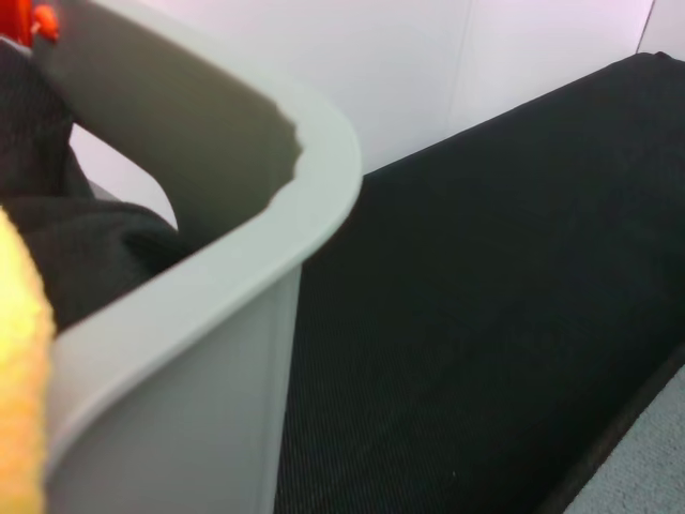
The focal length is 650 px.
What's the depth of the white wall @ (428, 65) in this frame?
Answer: 510mm.
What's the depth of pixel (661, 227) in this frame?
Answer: 471mm.
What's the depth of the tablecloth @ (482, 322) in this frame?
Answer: 373mm.
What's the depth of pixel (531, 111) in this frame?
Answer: 624mm.
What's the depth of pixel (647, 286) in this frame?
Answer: 413mm.
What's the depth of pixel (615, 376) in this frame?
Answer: 347mm.
